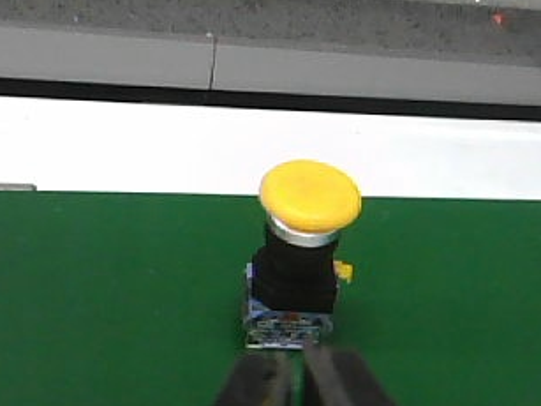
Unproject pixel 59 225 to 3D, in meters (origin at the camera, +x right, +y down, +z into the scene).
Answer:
(-0.095, 0.010, 0.393)

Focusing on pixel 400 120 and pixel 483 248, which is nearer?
pixel 483 248

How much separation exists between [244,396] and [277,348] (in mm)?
257

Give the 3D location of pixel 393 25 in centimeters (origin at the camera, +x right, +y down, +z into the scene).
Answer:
(8.3, -11.9, 57.7)

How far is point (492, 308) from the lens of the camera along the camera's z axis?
388 millimetres

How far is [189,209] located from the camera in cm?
41.3

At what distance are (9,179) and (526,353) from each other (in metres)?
0.315

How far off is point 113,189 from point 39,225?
137mm

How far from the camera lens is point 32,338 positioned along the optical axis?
0.341m

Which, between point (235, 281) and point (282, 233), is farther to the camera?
point (235, 281)

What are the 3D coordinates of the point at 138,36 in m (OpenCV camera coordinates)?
(-0.087, -0.109, 0.571)

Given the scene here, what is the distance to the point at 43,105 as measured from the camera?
583 millimetres

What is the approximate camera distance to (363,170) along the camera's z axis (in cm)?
57.5

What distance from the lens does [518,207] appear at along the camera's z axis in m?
0.449

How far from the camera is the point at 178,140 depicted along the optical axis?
0.573 metres

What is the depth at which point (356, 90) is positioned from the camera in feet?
2.050

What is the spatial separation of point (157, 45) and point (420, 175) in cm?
19.6

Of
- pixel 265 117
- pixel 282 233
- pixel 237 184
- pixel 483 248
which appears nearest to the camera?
pixel 282 233

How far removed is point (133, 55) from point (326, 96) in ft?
0.463

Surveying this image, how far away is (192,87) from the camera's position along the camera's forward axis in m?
0.608

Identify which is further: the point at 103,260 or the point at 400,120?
the point at 400,120

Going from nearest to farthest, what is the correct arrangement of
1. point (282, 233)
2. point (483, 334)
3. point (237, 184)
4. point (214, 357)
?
1. point (282, 233)
2. point (214, 357)
3. point (483, 334)
4. point (237, 184)

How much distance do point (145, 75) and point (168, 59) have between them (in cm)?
2.1
